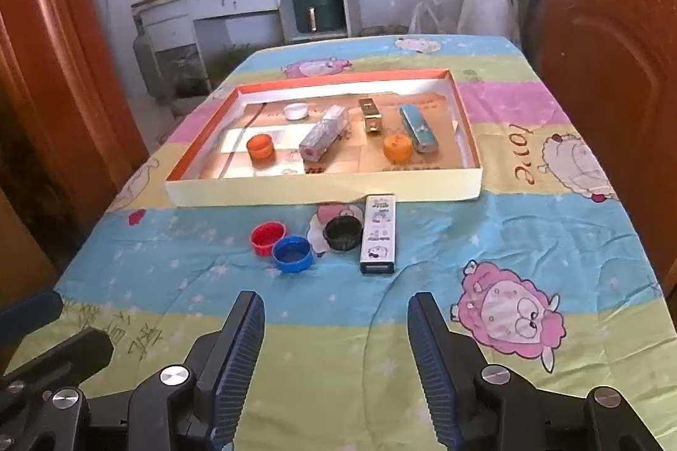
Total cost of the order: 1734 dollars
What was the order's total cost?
1734 dollars
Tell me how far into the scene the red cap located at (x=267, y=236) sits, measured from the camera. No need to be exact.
31 cm, roughly.
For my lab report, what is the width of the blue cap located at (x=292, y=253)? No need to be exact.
Around 3 cm, I'd say.
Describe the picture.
A gripper faces a table with a colourful cartoon-sheep cloth, on which a shallow tray holds small boxes and caps, with more caps and a small box in front of it.
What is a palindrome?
A palindrome is a word or phrase that reads the same forwards and backwards.
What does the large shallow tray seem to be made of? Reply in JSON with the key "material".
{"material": "cardboard"}
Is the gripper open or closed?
It is open
